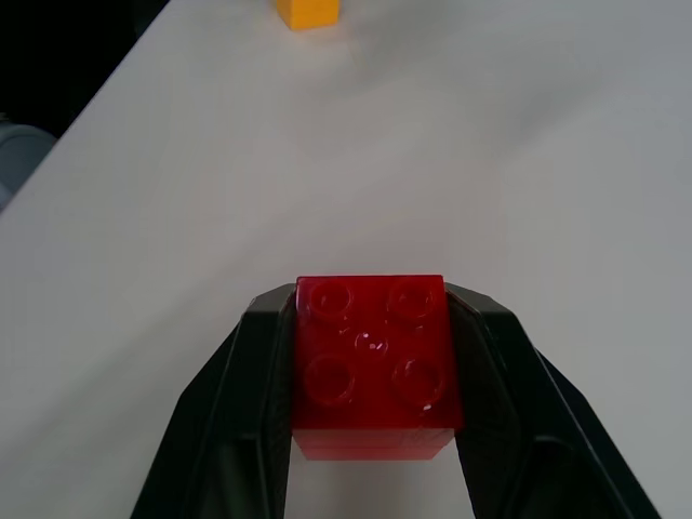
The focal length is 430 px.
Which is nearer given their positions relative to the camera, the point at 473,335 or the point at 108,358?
the point at 473,335

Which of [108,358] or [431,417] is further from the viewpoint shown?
[108,358]

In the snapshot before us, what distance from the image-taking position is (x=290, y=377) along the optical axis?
7.6 centimetres

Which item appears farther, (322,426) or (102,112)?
(102,112)

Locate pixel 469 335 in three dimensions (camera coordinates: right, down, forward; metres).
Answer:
(0.022, 0.013, 0.074)

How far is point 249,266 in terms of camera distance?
160 millimetres

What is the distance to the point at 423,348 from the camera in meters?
0.081

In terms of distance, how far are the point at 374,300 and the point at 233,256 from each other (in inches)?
3.53

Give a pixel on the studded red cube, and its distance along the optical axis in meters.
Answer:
(373, 362), 0.080 meters

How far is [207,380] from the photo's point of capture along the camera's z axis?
2.54 inches

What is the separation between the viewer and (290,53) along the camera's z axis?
0.233 m

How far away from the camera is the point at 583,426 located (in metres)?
0.059

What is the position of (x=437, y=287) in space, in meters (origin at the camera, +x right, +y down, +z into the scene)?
(0.019, 0.006, 0.087)

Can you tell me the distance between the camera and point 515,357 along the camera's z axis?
65 mm

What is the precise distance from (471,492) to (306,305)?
45 mm

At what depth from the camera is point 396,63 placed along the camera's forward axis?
23.7 cm

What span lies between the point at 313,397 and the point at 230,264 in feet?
0.309
